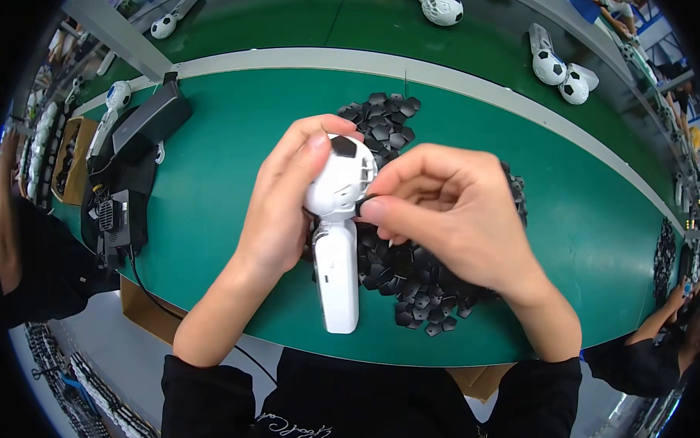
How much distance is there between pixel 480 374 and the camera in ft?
2.45

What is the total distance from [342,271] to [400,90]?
0.22m

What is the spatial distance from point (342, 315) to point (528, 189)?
271mm

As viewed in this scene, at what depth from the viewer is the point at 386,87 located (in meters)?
0.26

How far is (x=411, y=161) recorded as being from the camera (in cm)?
12.6

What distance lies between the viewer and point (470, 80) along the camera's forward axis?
26.4 cm

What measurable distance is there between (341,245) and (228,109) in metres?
0.25

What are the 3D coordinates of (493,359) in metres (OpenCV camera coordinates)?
(0.188, 0.186, 0.234)

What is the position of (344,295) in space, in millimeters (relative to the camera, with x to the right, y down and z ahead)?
(-5, 63, 191)

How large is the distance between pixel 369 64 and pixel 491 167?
0.778 feet

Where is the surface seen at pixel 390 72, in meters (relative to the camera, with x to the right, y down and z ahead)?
(0.050, -0.188, 0.262)

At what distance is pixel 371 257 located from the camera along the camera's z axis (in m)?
0.24

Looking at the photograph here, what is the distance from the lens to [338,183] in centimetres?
14.6

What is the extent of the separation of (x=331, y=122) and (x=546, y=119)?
341 mm

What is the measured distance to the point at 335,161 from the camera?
145 millimetres

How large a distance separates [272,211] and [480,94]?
30.1 centimetres

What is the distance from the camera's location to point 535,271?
4.72 inches

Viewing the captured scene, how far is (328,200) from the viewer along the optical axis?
149 millimetres
